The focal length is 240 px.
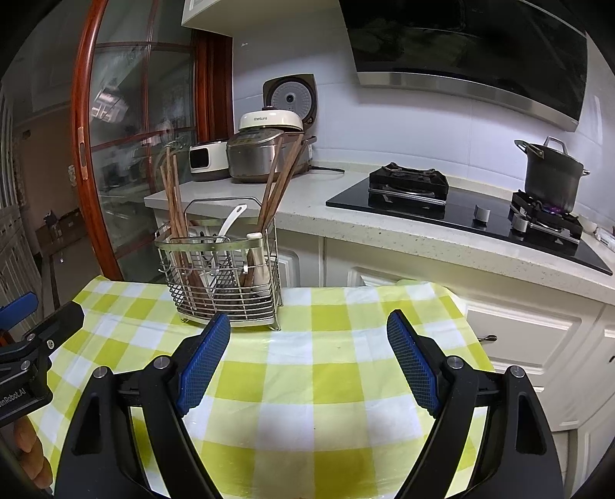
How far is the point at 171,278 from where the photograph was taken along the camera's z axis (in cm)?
29.4

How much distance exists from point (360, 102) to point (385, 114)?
11.4 centimetres

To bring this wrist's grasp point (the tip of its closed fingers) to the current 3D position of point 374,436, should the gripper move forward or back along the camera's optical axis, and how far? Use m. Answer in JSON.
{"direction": "forward", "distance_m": 0.053}

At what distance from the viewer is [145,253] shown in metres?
0.982

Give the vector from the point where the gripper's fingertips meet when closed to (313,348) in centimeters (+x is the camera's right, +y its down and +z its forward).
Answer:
(0.4, 8.9, 16.6)

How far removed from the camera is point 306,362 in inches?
10.84

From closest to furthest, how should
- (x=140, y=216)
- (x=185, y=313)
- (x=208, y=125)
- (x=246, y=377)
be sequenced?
1. (x=246, y=377)
2. (x=185, y=313)
3. (x=140, y=216)
4. (x=208, y=125)

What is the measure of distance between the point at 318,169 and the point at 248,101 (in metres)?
0.592

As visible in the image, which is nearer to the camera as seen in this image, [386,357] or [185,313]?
[386,357]

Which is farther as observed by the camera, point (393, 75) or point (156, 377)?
point (393, 75)

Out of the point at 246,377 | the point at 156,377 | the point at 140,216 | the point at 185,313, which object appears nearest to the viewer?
the point at 156,377

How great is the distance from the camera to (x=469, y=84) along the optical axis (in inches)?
19.85

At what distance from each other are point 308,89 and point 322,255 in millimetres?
752

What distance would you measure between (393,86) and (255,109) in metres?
0.707

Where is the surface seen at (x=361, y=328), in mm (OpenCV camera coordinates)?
(75, 108, 326)

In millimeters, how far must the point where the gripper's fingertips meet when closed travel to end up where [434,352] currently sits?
70

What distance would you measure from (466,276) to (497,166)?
25.75 inches

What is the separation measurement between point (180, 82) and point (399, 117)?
3.596ft

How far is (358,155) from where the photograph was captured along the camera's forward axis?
0.929 meters

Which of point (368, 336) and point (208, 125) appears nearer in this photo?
point (368, 336)

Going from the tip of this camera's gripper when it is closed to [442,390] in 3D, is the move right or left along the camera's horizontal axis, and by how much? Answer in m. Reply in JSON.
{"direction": "right", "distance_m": 0.046}

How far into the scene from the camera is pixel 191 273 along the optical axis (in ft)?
0.911

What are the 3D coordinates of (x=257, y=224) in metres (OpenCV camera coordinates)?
(-0.066, -0.038, 0.297)

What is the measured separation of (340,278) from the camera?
0.525 meters

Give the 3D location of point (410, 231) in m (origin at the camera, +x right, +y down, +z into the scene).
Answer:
(0.175, -0.039, 0.384)

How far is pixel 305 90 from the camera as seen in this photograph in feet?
2.701

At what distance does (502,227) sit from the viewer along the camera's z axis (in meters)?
0.389
